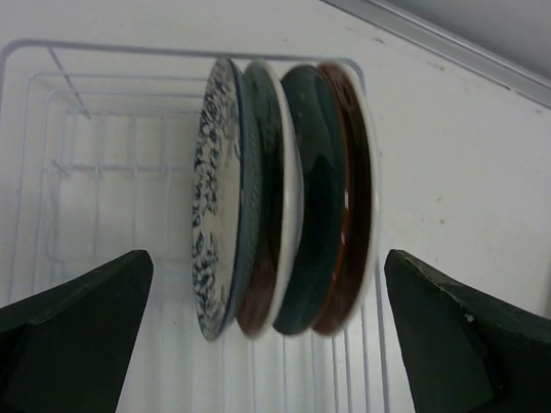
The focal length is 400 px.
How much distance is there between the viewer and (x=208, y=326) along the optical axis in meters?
0.294

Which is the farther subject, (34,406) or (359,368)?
(359,368)

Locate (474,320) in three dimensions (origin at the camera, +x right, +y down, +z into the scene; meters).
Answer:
(0.041, 0.023, 0.080)

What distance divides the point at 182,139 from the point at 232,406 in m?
0.281

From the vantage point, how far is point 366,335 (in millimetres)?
422

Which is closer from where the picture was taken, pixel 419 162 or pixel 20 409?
pixel 20 409

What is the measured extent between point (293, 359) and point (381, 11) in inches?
17.55

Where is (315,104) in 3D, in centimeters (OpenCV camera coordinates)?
(2.6, -6.6, 26.0)

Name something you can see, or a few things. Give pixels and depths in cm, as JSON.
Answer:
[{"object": "metal rail", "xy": [442, 45], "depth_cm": 52.6}]

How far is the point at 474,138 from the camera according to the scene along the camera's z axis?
49.7 centimetres

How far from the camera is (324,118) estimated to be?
25.0 cm

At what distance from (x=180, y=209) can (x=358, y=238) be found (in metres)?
0.245

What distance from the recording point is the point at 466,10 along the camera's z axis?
1.708ft

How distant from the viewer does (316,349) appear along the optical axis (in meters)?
0.414

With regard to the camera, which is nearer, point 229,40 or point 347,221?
point 347,221

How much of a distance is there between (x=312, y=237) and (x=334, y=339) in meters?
0.215

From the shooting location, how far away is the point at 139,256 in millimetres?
139

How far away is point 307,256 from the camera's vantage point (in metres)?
0.247
